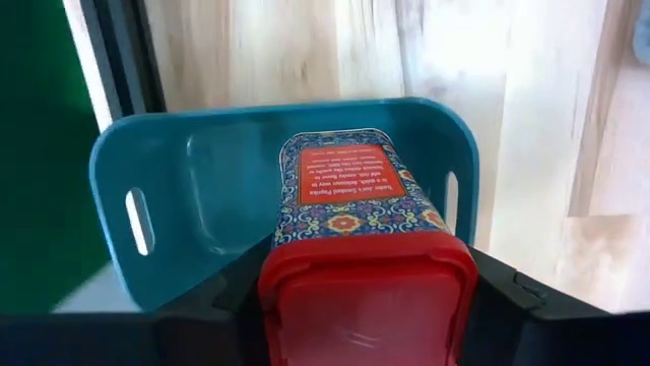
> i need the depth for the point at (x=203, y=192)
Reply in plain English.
Roughly 19.1 centimetres from the viewpoint.
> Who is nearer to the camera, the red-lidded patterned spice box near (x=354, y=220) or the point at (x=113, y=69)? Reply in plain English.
The red-lidded patterned spice box near (x=354, y=220) is nearer the lens.
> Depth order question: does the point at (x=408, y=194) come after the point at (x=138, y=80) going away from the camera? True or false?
False
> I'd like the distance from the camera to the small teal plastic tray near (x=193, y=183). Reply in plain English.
It's about 18.8 centimetres away.
